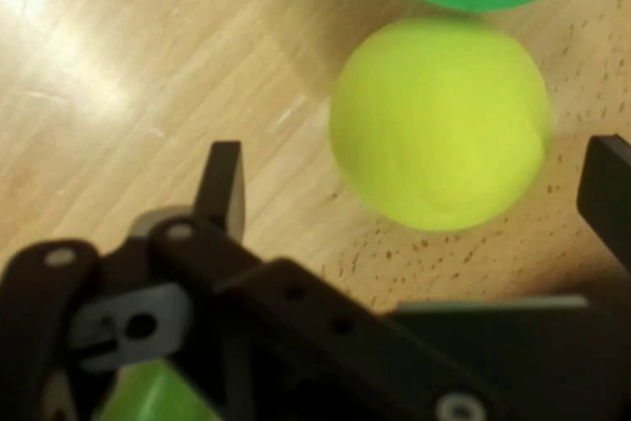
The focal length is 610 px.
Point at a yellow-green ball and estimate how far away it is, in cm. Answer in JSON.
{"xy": [442, 109], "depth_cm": 14.3}
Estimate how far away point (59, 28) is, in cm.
18.8
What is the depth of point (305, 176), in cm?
21.1
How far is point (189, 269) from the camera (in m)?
0.10
